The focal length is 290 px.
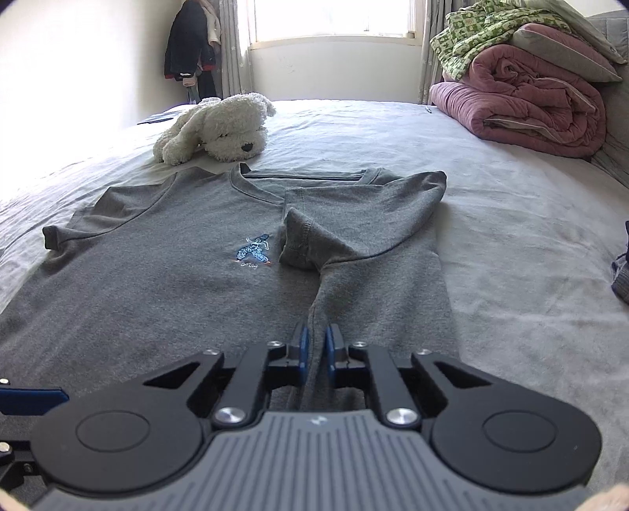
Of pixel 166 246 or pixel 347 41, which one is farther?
pixel 347 41

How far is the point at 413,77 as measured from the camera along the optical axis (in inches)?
75.11

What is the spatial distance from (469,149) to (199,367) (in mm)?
625

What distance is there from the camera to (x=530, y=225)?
0.899ft

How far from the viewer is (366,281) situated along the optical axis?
19.4 centimetres

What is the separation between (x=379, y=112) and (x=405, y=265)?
2.946 feet

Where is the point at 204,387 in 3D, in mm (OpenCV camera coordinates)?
(-31, 35, 71)

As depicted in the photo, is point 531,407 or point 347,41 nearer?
point 531,407

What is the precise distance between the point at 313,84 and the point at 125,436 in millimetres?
2592

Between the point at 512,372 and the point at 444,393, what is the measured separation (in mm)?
118

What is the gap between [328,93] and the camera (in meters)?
2.17

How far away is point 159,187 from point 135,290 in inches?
9.58

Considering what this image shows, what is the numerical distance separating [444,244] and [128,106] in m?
2.41

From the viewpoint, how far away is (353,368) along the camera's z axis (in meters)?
0.09

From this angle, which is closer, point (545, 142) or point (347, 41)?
point (545, 142)

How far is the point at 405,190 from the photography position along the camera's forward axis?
304 millimetres

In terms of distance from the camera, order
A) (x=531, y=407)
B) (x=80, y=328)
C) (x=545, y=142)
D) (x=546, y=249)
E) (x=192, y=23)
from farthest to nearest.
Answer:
(x=192, y=23) > (x=545, y=142) > (x=546, y=249) > (x=80, y=328) > (x=531, y=407)

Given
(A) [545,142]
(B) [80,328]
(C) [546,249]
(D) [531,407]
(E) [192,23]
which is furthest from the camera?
(E) [192,23]

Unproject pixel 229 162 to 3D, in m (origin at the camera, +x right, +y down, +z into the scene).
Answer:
(-0.153, -0.172, 0.480)

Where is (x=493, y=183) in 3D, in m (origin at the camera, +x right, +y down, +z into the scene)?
(0.268, -0.116, 0.372)

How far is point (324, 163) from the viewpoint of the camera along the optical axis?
438mm

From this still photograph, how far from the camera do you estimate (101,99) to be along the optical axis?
1.40 meters

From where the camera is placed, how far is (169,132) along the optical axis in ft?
1.76
